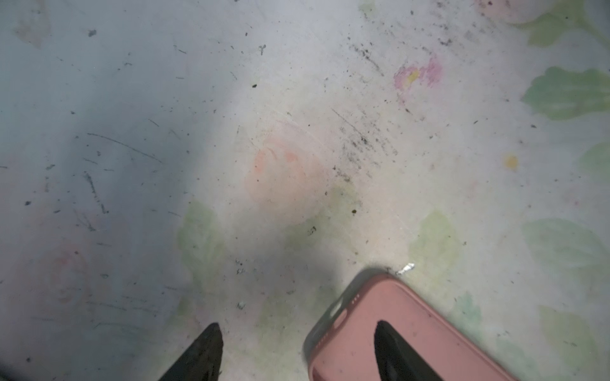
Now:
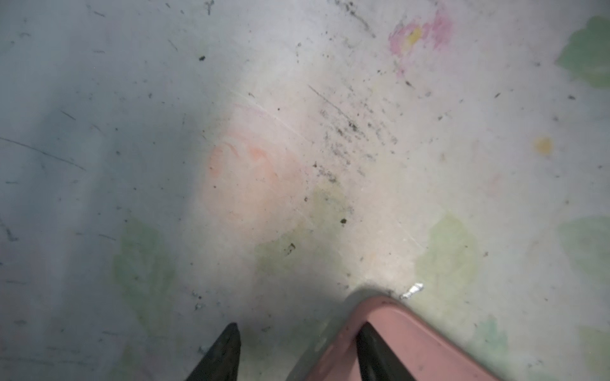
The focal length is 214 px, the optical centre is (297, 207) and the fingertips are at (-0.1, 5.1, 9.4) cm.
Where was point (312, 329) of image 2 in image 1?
[325, 294]
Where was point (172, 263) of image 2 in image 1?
[221, 236]
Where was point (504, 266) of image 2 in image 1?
[479, 253]
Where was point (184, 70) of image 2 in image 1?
[240, 94]
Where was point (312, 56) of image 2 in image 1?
[336, 88]
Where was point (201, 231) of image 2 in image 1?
[245, 213]
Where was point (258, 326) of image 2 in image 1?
[284, 289]
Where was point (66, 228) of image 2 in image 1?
[145, 205]
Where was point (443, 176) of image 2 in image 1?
[433, 181]
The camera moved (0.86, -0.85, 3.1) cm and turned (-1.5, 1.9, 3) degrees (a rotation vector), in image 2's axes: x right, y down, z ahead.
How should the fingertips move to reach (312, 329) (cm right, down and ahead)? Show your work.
In image 1: (325, 294)
Lens distortion: small
With the camera's turn undone = (325, 294) rotated by (1.5, -1.9, -3) degrees = (322, 286)
Disparity in y = 286 - 329 = -43 px
Pixels from centre = 286 - 207 = 79 px
Depth = (focal length * move down - pixels from centre * move ahead) / disparity = (214 * (-0.85) - 79 * 3.1) / (-43) = (-181.9 - 244.9) / (-43) = -426.8 / (-43) = 9.9 cm
Right of the camera ~ 0.7 cm
Down from the camera ~ 5.2 cm
From the fingertips = (right, down, depth) - fingertips = (0.7, 5.2, 9.9) - (-0.1, 5.1, 9.4) = (0.8, 0.1, 0.5) cm
Between the fingers? yes
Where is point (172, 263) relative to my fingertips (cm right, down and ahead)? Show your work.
In image 1: (221, 236)
Lens distortion: small
With the camera's turn undone = (221, 236) rotated by (1.5, -1.9, -3) degrees = (215, 235)
Disparity in x = 215 - 172 = 43 px
Pixels from centre = 215 - 297 = -82 px
Depth = (focal length * move right - pixels from centre * move ahead) / disparity = (214 * 0.86 - (-82) * 3.1) / 43 = (184.04 - (-254.2)) / 43 = 438.24 / 43 = 10.2 cm
Right of the camera ~ -5.9 cm
Down from the camera ~ 2.4 cm
From the fingertips = (right, down, depth) - fingertips = (-5.9, 2.4, 10.2) - (-0.1, 5.1, 9.4) = (-5.8, -2.7, 0.8) cm
Between the fingers? no
